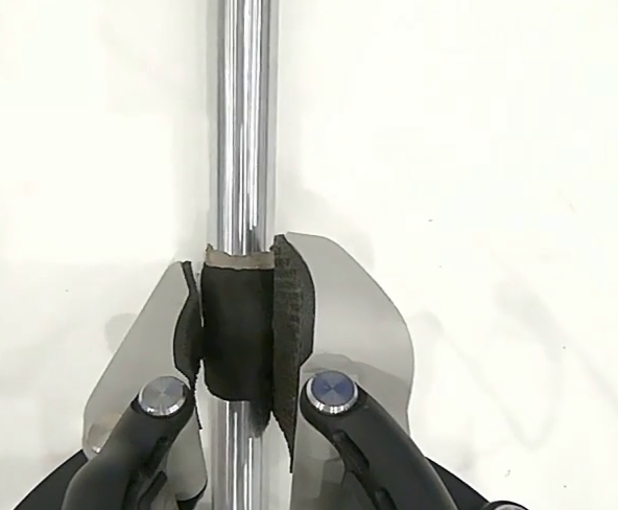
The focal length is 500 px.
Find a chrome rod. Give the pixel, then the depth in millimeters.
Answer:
(246, 42), 117 millimeters

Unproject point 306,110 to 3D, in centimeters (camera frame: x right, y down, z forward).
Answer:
(-0.2, -3.6, 12.4)

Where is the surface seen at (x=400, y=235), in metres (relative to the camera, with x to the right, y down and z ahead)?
(0.022, -0.005, 0.130)

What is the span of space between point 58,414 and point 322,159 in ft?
0.321

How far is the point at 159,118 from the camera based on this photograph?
12.2 centimetres

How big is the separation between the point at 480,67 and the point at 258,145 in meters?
0.059

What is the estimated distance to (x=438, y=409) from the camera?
0.452 ft

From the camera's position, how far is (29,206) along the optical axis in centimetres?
12.4

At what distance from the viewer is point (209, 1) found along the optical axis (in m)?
0.118

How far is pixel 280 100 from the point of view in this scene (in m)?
0.124

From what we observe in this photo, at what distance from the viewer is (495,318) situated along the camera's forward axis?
0.135 meters

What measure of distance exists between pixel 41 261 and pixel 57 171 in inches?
0.93

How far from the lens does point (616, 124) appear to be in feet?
0.424

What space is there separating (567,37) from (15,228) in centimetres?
14.9

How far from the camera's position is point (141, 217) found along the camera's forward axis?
126 mm
